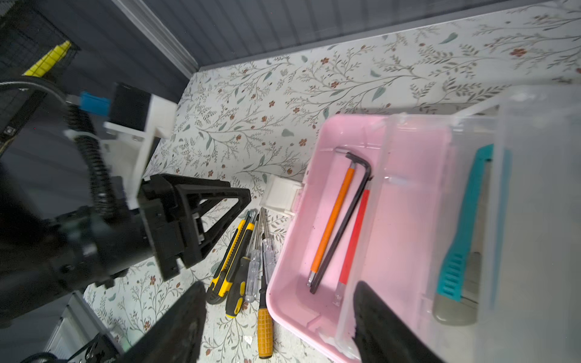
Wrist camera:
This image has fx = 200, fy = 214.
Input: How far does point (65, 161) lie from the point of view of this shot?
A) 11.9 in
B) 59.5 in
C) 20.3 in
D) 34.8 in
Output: C
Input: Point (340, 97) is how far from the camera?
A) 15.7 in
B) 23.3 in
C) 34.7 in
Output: A
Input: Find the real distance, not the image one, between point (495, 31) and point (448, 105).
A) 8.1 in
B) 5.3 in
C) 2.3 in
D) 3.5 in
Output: B
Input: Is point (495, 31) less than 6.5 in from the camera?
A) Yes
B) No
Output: B
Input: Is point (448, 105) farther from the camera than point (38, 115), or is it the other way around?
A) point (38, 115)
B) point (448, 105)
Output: A
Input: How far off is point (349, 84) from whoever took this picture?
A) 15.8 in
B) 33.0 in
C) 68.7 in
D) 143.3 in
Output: A
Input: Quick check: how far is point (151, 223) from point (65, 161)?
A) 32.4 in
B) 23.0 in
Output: B
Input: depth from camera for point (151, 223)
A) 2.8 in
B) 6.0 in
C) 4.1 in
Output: B
